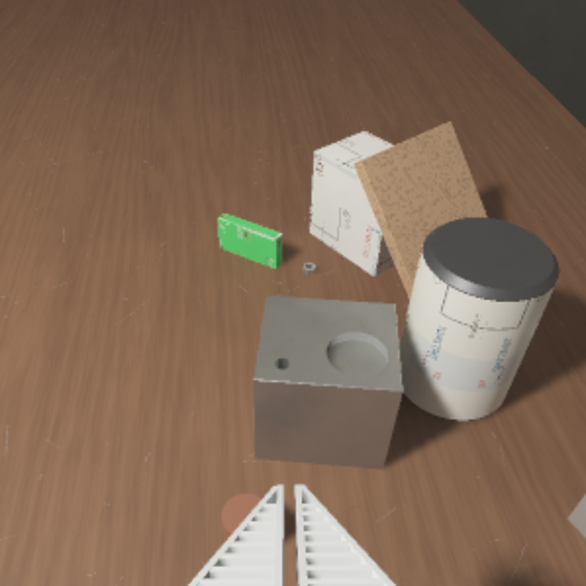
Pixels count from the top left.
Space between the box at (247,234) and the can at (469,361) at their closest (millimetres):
131
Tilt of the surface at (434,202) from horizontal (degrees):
48
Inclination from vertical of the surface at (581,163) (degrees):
90
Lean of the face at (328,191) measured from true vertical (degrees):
0
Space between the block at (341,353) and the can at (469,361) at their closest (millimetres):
11
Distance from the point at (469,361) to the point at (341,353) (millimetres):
74
